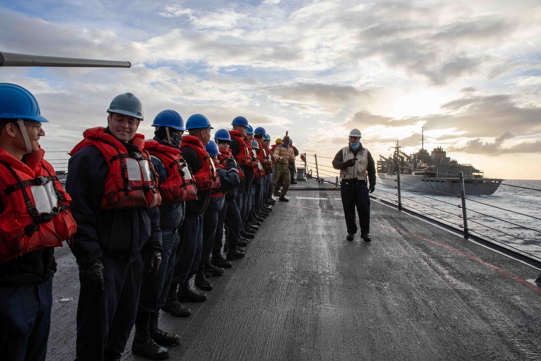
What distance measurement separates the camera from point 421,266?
5445 millimetres

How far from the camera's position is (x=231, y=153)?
203 inches

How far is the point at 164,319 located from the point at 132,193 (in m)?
1.76

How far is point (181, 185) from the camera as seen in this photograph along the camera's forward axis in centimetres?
304

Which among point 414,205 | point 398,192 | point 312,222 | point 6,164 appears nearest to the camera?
point 6,164

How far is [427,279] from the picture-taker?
16.1ft

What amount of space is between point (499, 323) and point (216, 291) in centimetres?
286

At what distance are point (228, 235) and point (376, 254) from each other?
2.35m

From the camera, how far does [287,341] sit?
3197 millimetres

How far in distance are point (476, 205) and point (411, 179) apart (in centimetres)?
1184

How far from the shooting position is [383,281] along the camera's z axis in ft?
15.7

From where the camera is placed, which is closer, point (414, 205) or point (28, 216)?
point (28, 216)

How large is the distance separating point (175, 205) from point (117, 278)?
858mm

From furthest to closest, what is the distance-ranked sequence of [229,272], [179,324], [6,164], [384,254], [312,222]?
[312,222], [384,254], [229,272], [179,324], [6,164]

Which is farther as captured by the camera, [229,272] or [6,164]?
[229,272]

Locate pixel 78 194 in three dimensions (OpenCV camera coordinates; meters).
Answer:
(-1.13, 0.08, 2.25)

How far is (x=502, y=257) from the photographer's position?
5.94 metres

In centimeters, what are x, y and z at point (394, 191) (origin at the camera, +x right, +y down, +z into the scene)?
(2194, 202, 6812)

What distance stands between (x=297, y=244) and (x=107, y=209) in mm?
4593

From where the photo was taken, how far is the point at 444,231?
7.82m

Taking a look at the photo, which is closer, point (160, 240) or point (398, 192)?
point (160, 240)

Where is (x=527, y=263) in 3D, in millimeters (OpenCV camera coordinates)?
(3814, 1227, 5691)

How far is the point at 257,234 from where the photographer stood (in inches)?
293
